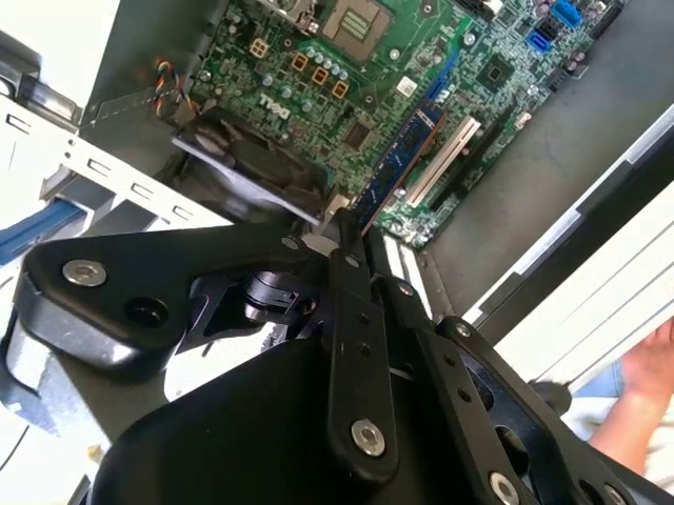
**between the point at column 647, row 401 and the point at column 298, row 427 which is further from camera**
I think the point at column 647, row 401.

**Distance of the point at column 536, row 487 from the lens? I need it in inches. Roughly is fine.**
The depth is 3 inches.

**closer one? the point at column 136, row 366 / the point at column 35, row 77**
The point at column 136, row 366 is closer.

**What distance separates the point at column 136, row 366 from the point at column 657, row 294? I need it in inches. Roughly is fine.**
Looks like 21 inches.

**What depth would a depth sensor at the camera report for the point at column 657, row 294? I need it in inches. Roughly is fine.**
Maybe 18 inches.

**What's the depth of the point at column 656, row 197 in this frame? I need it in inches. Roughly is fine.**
Roughly 8 inches.

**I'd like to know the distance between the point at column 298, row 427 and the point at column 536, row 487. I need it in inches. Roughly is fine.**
The distance is about 2 inches.

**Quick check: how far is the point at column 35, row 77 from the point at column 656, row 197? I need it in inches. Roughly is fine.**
approx 12 inches

